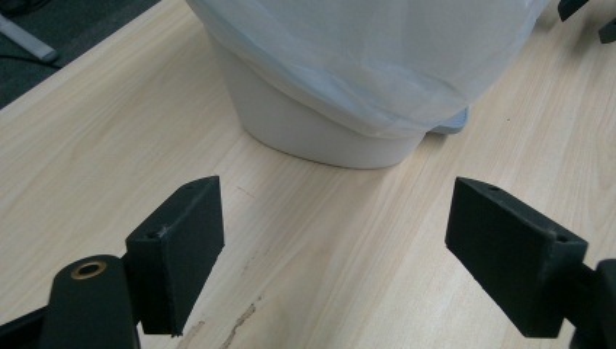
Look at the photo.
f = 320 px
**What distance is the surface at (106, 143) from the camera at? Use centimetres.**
30.2

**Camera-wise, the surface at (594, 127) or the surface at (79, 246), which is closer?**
surface at (79, 246)

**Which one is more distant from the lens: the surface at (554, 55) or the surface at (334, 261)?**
surface at (554, 55)

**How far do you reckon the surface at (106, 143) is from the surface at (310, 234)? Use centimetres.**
21.6

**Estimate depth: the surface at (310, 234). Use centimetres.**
25.5

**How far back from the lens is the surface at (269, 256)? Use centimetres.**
24.7

